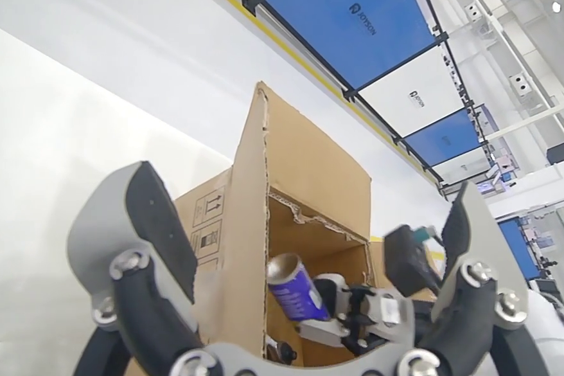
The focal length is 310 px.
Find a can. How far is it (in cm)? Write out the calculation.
Pixel: (291, 290)
Edges: (277, 301), (312, 282)
Apparent size = √((312 - 277)² + (301 - 282)²) = 40 px
Physical size ≈ 4.3 cm
Distance from the camera = focal length · physical size / apparent size = 310 · 4.3 / 40 = 33.3 cm
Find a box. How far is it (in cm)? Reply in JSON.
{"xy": [302, 189], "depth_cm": 40.9}
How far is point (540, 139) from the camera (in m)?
6.988
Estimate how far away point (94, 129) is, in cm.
38.0
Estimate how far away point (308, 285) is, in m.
0.334
